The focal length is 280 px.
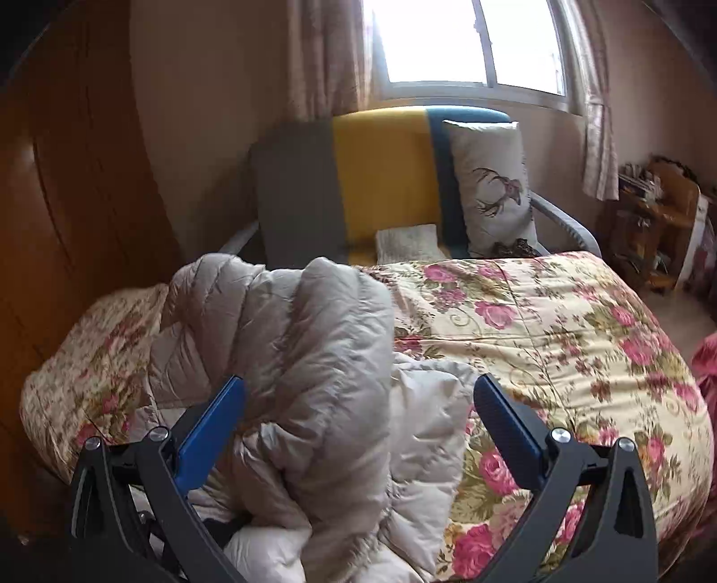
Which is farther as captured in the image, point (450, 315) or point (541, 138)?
point (541, 138)

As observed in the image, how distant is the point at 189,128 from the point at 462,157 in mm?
1390

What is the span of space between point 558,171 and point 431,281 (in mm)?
1337

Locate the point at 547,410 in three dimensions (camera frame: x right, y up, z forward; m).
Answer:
(0.222, -0.130, 0.246)

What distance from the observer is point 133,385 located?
354 millimetres

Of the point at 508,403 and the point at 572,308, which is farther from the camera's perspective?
the point at 572,308

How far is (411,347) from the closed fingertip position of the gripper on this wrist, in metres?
0.25

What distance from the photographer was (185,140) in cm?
112.0

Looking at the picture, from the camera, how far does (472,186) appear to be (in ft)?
2.85

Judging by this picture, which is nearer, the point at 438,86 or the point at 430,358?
the point at 430,358

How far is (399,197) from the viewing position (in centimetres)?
100.5

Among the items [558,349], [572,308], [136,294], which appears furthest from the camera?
[136,294]

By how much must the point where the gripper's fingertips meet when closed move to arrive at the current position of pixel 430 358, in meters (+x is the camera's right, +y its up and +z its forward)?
(0.094, -0.041, 0.217)

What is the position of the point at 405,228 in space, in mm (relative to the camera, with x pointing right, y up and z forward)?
(179, 268, 1014)

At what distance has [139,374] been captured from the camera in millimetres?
374

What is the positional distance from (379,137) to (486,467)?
1060 millimetres

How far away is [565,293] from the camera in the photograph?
1.268 ft

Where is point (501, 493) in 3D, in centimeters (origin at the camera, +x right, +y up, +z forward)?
(13.4, -18.2, 18.2)

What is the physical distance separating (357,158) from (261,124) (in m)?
0.58

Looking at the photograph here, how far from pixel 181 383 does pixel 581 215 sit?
189.5cm

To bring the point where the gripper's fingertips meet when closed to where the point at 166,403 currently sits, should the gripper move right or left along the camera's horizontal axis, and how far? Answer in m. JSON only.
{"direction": "left", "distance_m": 0.155}

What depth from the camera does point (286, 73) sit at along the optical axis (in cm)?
92.5

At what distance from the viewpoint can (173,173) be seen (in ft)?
4.04

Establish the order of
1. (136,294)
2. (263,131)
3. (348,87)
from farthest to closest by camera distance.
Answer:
(263,131) → (348,87) → (136,294)

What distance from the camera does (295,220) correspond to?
1082mm

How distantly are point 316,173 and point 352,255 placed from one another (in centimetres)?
36.1

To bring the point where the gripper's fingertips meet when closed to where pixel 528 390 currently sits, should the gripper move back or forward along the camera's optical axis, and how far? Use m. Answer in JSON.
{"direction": "forward", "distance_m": 0.144}
